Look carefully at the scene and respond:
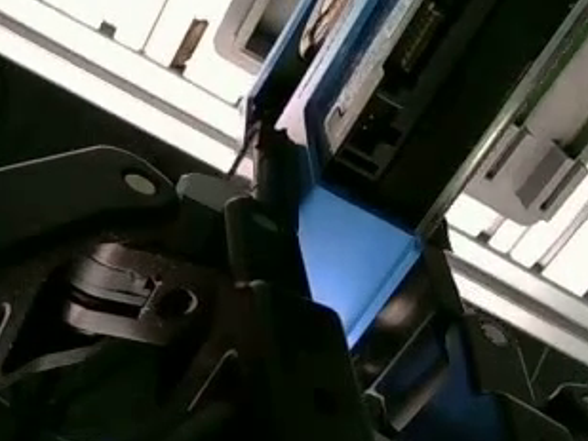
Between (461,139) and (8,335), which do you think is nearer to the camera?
(8,335)

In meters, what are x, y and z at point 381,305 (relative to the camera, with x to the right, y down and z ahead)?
(0.016, 0.015, 0.136)

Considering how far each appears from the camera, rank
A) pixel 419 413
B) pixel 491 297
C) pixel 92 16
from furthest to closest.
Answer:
1. pixel 491 297
2. pixel 92 16
3. pixel 419 413

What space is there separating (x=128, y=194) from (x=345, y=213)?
41 millimetres

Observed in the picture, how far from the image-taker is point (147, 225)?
4.13 inches

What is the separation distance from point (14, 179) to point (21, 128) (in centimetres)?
125.2

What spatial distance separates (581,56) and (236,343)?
0.345 m

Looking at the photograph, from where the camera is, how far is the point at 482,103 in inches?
5.11

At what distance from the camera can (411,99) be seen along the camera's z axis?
131 millimetres

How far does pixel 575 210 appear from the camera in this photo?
0.432m

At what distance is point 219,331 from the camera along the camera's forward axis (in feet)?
0.318

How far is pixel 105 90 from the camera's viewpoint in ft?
1.314

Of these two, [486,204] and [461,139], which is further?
[486,204]

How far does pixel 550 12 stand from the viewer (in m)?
0.125

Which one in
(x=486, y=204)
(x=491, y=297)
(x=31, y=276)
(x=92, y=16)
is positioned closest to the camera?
(x=31, y=276)

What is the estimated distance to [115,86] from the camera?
400 millimetres

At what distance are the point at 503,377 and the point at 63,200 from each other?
2.66 inches

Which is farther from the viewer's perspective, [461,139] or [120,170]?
[461,139]

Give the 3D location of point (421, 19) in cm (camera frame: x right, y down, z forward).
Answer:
(2.1, -3.4, 12.9)

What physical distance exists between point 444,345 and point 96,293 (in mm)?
55

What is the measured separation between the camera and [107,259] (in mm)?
101

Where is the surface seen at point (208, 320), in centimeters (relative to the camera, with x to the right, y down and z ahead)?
(-1.3, 1.5, 11.1)

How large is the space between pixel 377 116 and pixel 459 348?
43 millimetres
